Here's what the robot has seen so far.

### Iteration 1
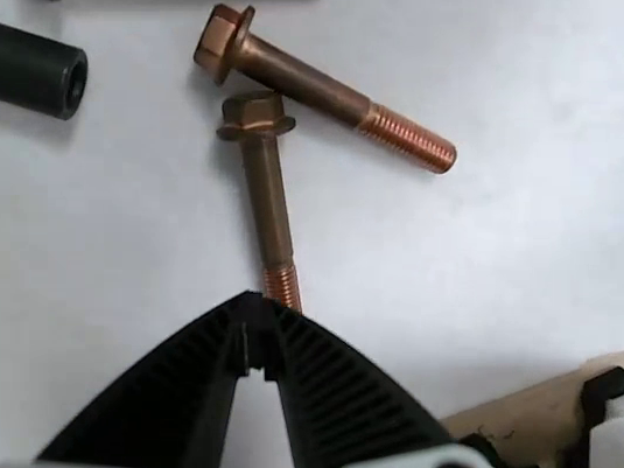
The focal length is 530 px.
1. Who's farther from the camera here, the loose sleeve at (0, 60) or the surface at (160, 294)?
The surface at (160, 294)

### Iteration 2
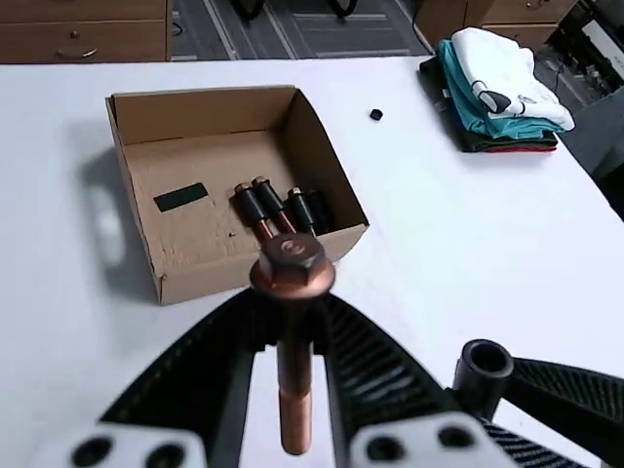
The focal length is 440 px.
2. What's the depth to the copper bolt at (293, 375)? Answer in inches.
5.0in
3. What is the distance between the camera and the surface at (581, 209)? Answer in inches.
24.1in

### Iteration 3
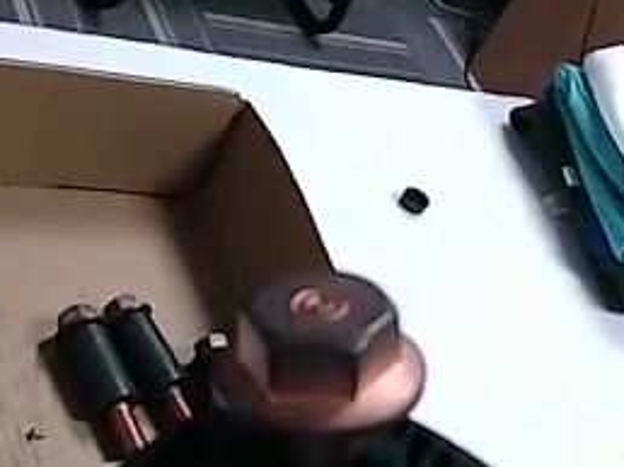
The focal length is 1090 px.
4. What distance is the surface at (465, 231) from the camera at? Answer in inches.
24.3in
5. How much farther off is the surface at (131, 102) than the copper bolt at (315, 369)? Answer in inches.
14.3in
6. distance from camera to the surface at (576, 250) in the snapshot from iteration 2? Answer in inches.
22.2in
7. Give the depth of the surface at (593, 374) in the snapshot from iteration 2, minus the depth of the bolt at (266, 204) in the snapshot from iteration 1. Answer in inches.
1.0in
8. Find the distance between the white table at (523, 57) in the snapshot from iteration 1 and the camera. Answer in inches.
5.9in
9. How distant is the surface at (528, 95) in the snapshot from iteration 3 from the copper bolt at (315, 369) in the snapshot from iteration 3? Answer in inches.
95.2in
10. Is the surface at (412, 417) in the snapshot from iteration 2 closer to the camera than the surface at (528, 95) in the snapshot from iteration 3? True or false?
True
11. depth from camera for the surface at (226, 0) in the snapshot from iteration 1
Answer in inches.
5.4in
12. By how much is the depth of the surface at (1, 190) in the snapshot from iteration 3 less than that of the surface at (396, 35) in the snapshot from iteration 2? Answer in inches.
70.7in
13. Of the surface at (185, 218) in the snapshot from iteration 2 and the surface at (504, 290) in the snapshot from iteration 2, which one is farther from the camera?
The surface at (504, 290) in the snapshot from iteration 2
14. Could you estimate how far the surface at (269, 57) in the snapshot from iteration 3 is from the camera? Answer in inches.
90.3in
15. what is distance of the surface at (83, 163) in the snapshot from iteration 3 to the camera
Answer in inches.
19.3in
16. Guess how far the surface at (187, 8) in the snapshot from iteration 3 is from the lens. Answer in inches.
89.6in
